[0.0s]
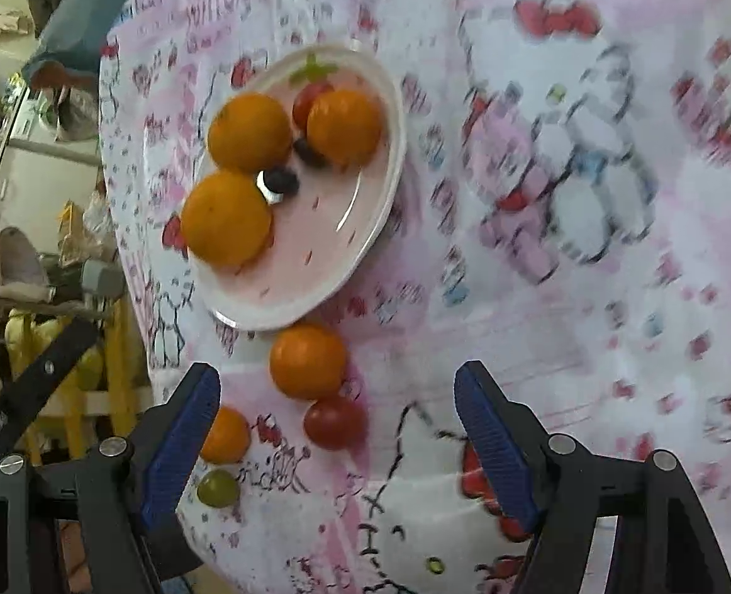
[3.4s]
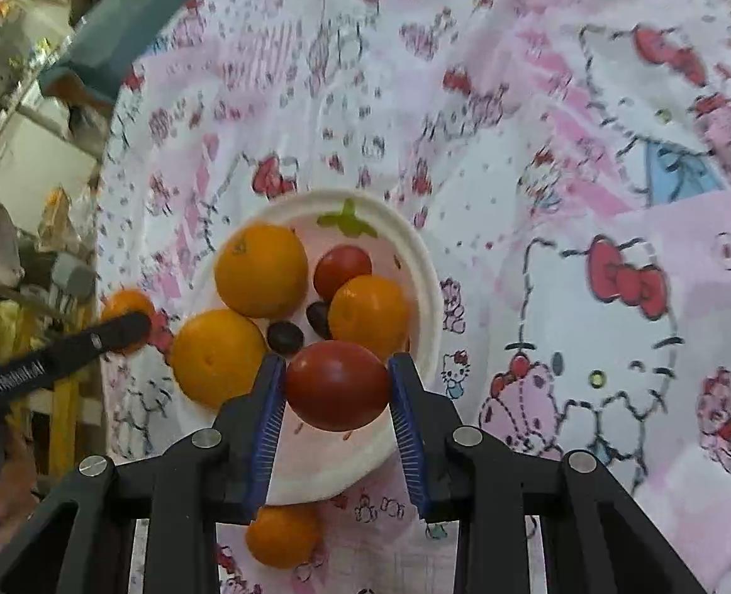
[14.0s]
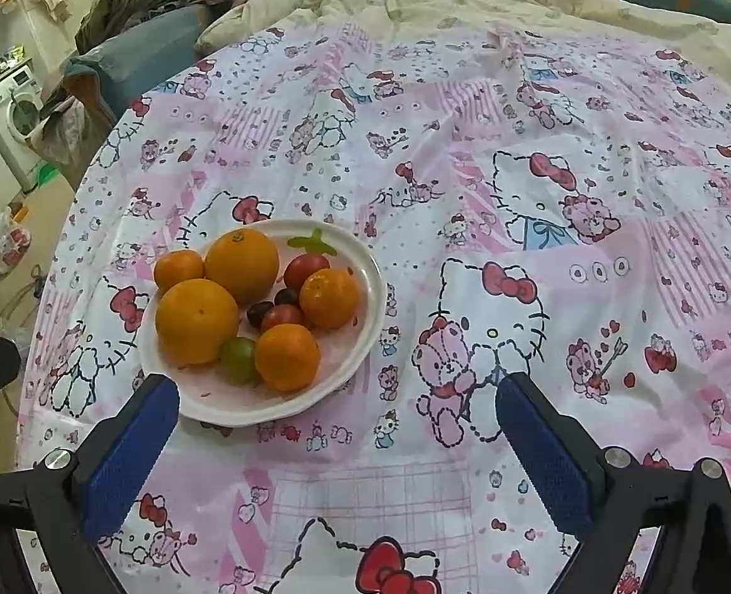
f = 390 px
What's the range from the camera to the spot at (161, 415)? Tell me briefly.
Estimated at 96 mm.
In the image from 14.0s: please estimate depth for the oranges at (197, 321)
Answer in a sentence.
The depth is 253 mm.
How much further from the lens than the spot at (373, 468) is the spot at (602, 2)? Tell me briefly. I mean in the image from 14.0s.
Estimated 505 mm.
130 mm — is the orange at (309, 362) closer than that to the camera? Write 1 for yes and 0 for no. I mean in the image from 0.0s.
0
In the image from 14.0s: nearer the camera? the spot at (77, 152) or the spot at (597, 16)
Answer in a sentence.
The spot at (77, 152) is closer to the camera.
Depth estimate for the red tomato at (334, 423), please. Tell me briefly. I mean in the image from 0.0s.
194 mm, roughly.
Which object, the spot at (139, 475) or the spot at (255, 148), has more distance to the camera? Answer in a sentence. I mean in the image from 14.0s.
It would be the spot at (255, 148).
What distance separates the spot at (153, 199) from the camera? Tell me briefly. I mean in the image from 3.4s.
347 mm.
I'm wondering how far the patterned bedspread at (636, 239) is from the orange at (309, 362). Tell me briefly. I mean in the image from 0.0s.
Around 163 mm, point to point.
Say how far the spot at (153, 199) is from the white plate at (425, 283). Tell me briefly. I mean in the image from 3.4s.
Around 304 mm, point to point.
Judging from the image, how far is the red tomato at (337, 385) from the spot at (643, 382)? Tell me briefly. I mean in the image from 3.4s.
About 130 mm apart.
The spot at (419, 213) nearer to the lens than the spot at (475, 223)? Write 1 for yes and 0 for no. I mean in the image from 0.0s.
0
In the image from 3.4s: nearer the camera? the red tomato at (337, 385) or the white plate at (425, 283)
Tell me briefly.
the red tomato
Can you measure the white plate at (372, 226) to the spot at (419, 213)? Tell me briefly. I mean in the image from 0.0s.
Estimated: 28 mm.
